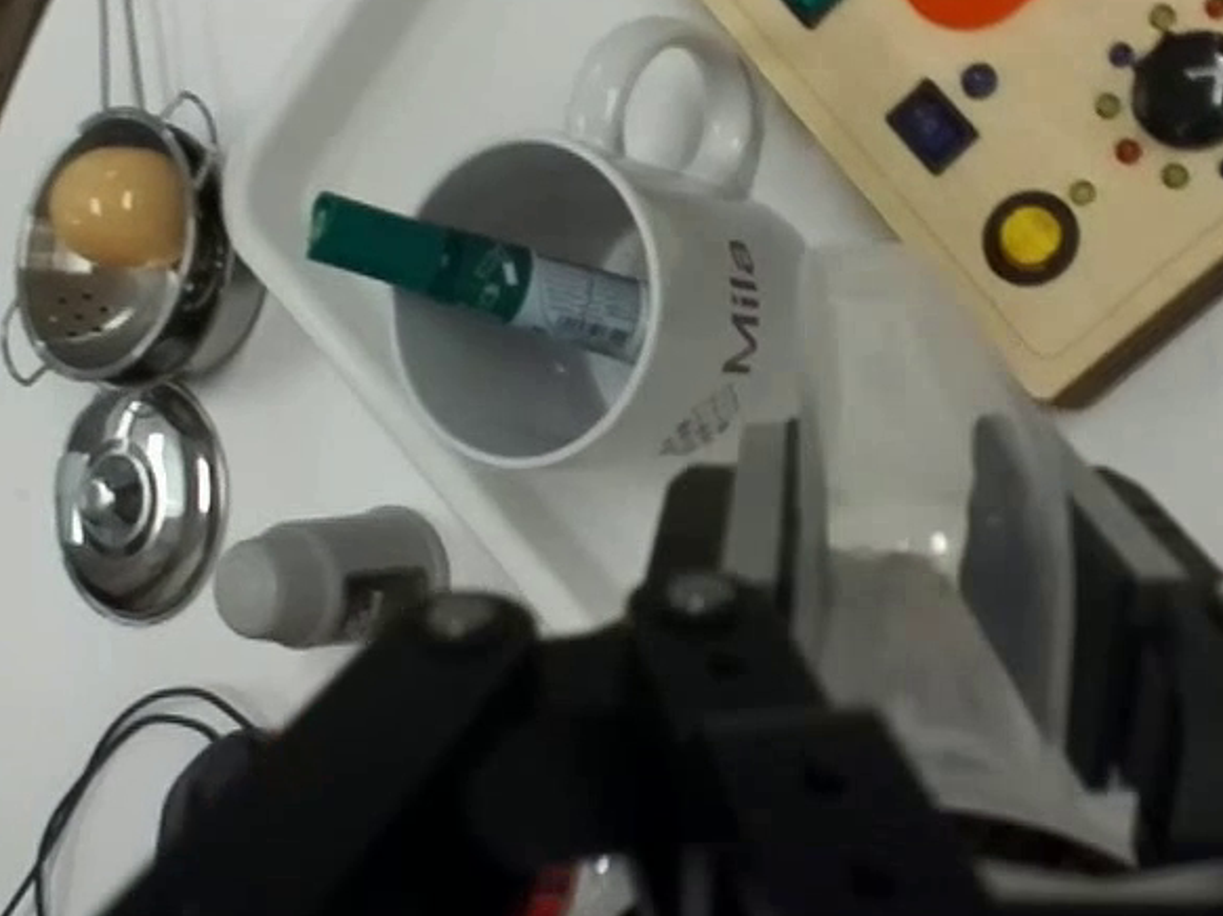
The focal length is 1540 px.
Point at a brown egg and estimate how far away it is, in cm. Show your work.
Position in the image: (112, 204)
Endpoints: (116, 146), (116, 267)
Size in pixels = 267 - 146 = 121 px
Real size ≈ 4.5 cm
Distance from the camera = focal length × real size / size in pixels = 1540 × 4.5 / 121 = 57.3 cm
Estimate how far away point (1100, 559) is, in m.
0.143
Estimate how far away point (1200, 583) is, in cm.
13.1
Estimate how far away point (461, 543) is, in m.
0.524
